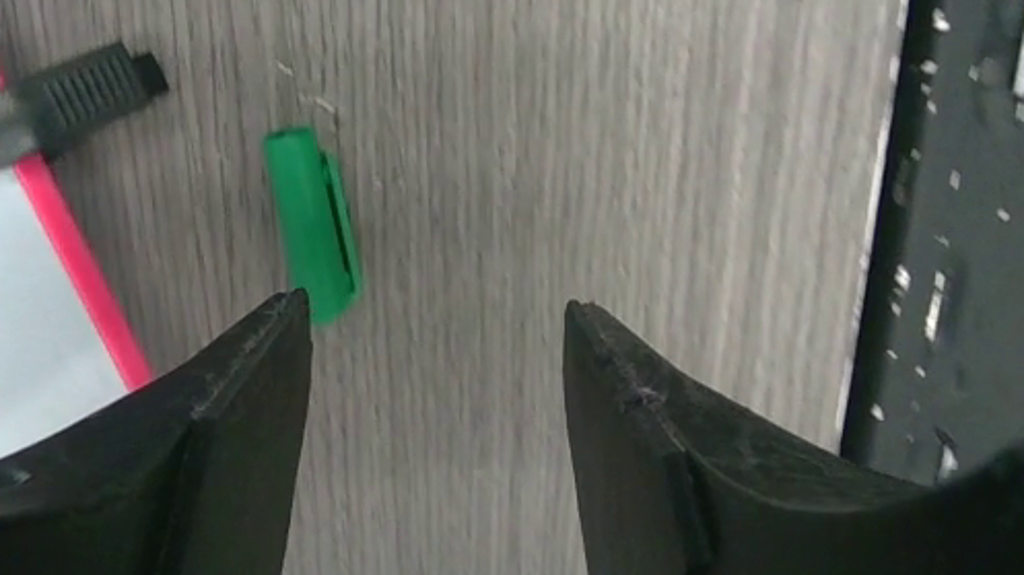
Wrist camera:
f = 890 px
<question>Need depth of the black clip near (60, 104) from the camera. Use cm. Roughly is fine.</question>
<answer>16 centimeters</answer>
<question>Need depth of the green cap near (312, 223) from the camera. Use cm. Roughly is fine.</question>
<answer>19 centimeters</answer>
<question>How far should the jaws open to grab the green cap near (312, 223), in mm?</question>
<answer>15 millimeters</answer>
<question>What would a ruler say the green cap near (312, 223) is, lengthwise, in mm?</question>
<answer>43 millimeters</answer>
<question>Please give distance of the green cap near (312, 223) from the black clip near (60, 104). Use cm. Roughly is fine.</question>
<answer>5 centimeters</answer>
